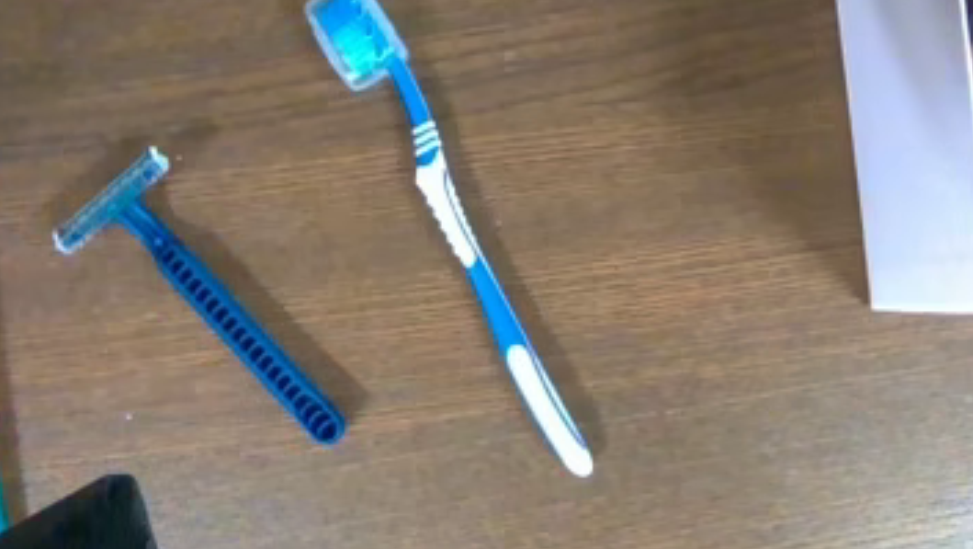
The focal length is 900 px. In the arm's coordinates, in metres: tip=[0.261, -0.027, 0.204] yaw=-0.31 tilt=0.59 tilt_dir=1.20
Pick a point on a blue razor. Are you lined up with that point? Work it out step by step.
Blue razor: pixel (117, 205)
Going straight down, the gripper lands at: (566, 383)
Gap right in the picture ≈ -0.151 m
Gap up in the picture ≈ 0.058 m
Picture right, in the arm's axes = (cos(yaw), sin(yaw)) = (cos(-0.31), sin(-0.31)) = (0.952, -0.305)
Picture up, in the arm's axes = (-sin(yaw), cos(yaw)) = (0.305, 0.952)
Move = gap right × picture right + gap up × picture up = -0.151 × (0.952, -0.305) + 0.058 × (0.305, 0.952) = (-0.126, 0.101) m
Goal = tip + move = (0.261, -0.027) + (-0.126, 0.101) = (0.135, 0.074) m
Distance to move = √((-0.126)² + 0.101²) = 0.161 m
Lined up (within 0.02 m)? 0.161 ≥ 0.02, so no
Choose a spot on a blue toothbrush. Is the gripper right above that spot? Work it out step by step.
Blue toothbrush: pixel (351, 23)
Going straight down, the gripper lands at: (566, 383)
Gap right in the picture ≈ -0.074 m
Gap up in the picture ≈ 0.121 m
Picture right, in the arm's axes = (cos(yaw), sin(yaw)) = (cos(-0.31), sin(-0.31)) = (0.952, -0.305)
Picture up, in the arm's axes = (-sin(yaw), cos(yaw)) = (0.305, 0.952)
Move = gap right × picture right + gap up × picture up = -0.074 × (0.952, -0.305) + 0.121 × (0.305, 0.952) = (-0.034, 0.138) m
Goal = tip + move = (0.261, -0.027) + (-0.034, 0.138) = (0.227, 0.111) m
Distance to move = √((-0.034)² + 0.138²) = 0.142 m
Lined up (within 0.02 m)? 0.142 ≥ 0.02, so no
